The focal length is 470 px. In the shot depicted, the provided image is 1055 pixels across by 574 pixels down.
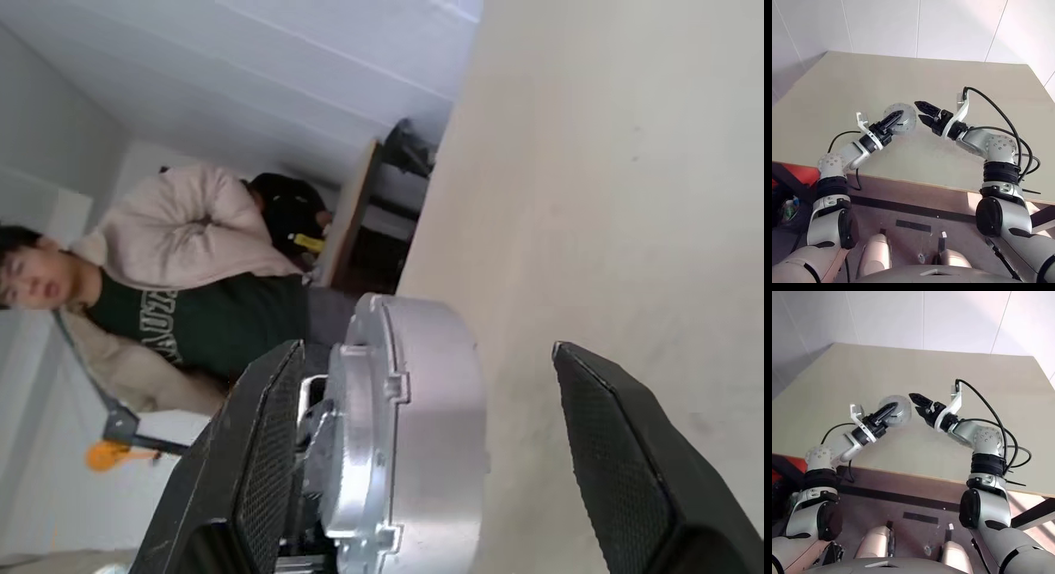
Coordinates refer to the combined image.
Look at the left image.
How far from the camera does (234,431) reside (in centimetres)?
7.4

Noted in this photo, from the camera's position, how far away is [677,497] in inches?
2.55

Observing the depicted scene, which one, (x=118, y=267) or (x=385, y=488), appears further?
(x=118, y=267)

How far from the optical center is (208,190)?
3.815ft

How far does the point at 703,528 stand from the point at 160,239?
1.177 m

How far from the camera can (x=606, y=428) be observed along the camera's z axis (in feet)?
0.268

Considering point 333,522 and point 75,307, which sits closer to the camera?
point 333,522

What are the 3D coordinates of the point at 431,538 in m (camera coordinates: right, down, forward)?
(0.012, 0.057, 0.103)

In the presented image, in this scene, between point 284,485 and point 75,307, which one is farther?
point 75,307

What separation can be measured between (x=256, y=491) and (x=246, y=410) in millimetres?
14

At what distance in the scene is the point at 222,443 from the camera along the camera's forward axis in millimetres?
72

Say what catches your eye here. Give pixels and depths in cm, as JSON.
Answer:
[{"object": "lid", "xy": [418, 431], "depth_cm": 10.6}, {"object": "person", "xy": [180, 297], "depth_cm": 109.9}]

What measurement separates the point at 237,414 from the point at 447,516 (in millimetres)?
56

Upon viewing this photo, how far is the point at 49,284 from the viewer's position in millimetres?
991

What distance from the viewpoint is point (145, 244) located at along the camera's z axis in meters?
1.084

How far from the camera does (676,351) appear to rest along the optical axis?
20.1cm

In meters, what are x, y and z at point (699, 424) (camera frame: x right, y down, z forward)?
(0.126, 0.055, 0.181)
